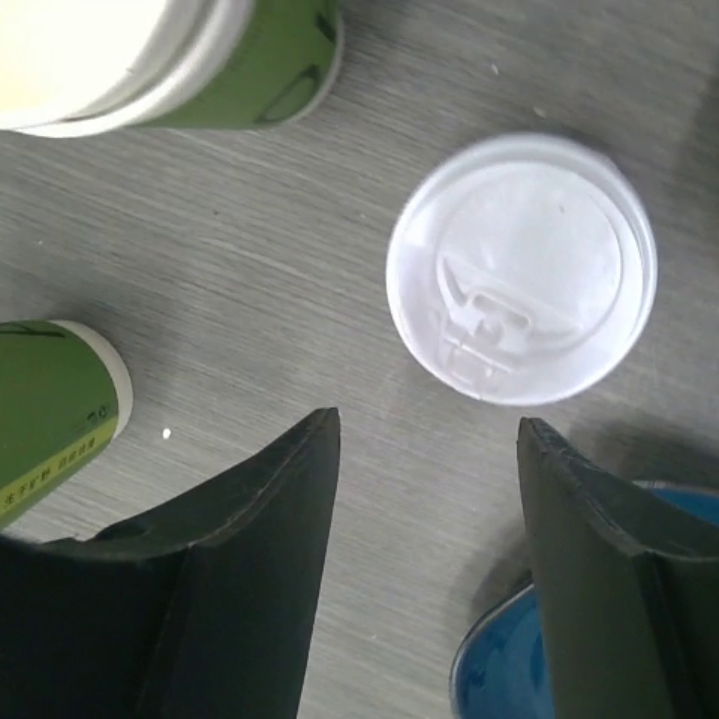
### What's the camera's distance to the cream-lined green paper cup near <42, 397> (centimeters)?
20.0cm

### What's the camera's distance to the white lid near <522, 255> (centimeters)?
18.3cm

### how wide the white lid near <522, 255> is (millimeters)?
85mm

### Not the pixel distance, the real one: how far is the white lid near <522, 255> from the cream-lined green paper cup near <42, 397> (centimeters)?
17.0cm

